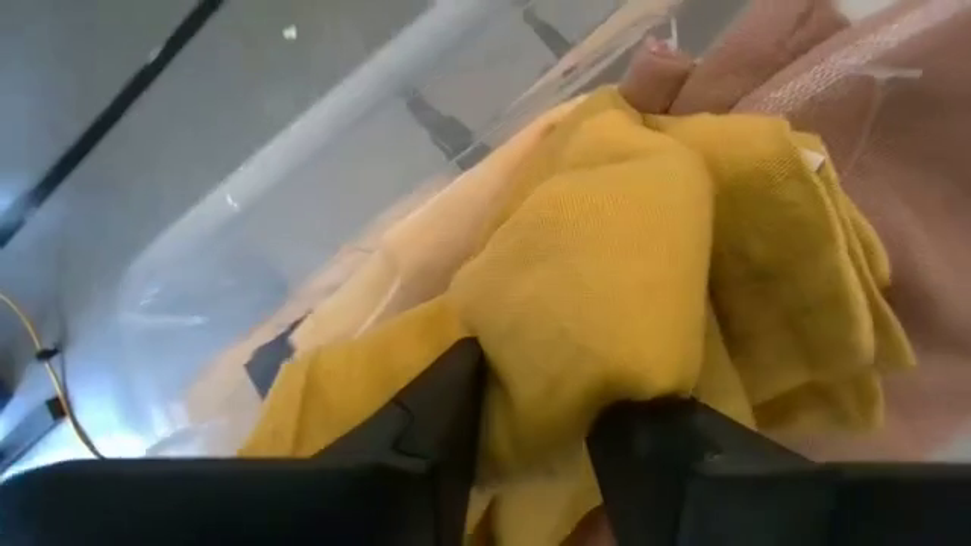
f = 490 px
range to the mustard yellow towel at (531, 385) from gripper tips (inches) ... 0.9
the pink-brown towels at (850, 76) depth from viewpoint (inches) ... 4.4
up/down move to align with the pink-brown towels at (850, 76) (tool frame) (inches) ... 2.4 up
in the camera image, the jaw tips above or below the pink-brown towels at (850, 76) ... below
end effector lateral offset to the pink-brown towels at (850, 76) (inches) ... 2.9 to the right
